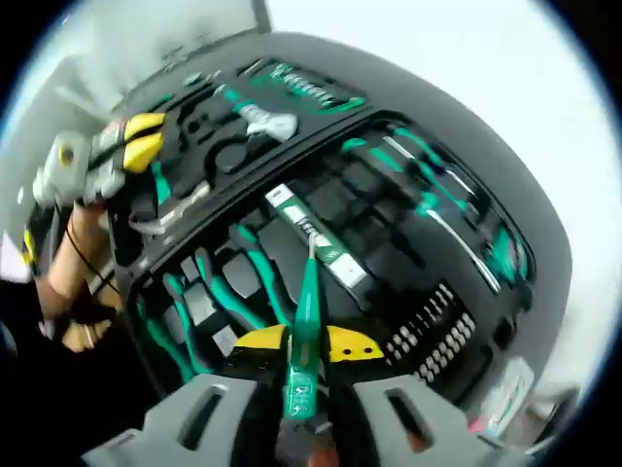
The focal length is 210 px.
does point (387, 72) sit closer to the lens than point (354, 184) does
1: Yes 2: No
Answer:
2
Compare point (371, 281) with point (410, 183): which one is closer to the camera?
1: point (371, 281) 2: point (410, 183)
Answer:
1
Point (233, 236) or point (188, 98), which one's closer?
1: point (188, 98) 2: point (233, 236)
Answer:
2
